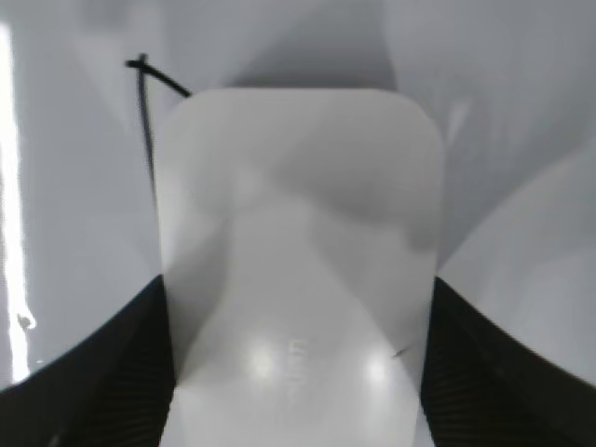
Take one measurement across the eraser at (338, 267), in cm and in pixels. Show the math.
Real size ≈ 5.8 cm
Edges: (163, 267), (435, 267)
Apparent size = 435 - 163 = 272 px
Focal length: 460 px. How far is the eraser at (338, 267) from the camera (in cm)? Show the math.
Depth = focal length * real size / apparent size = 460 * 5.8 / 272 = 9.8 cm
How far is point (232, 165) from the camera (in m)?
0.090
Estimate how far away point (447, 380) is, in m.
0.092
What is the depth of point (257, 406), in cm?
10.9
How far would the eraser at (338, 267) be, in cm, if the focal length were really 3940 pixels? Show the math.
Depth = focal length * real size / apparent size = 3940 * 5.8 / 272 = 84.0 cm
